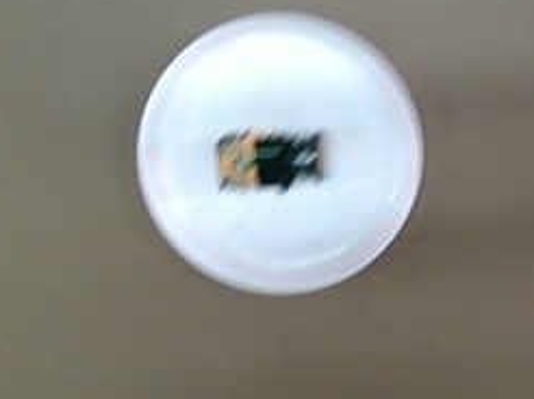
1. Is the white plate seen at (x=359, y=228)'s width under 100mm?
No.
